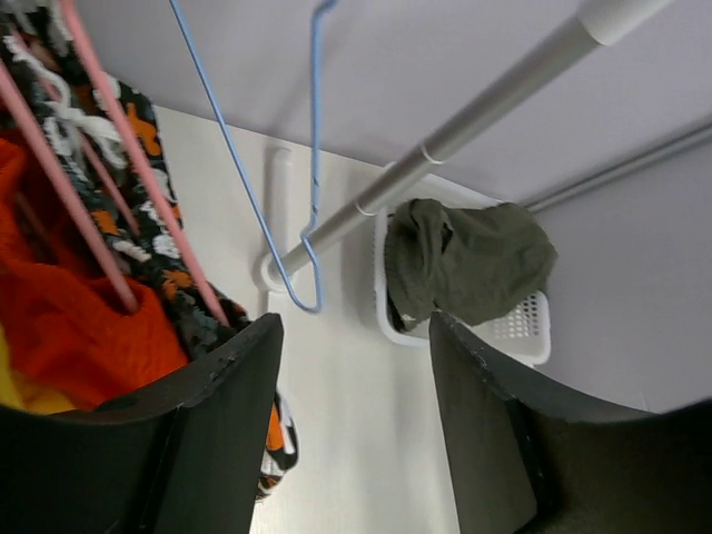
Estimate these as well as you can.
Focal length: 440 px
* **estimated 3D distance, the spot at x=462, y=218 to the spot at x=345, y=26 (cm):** 33.3
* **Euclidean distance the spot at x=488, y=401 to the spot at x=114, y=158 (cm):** 22.4
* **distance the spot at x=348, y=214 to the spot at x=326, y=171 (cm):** 30.9
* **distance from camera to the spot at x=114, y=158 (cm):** 22.8
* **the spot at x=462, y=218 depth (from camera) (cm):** 68.1
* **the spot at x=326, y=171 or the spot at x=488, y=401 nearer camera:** spot at x=488, y=401
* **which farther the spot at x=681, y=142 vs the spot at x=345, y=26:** spot at x=681, y=142
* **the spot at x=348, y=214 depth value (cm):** 39.3
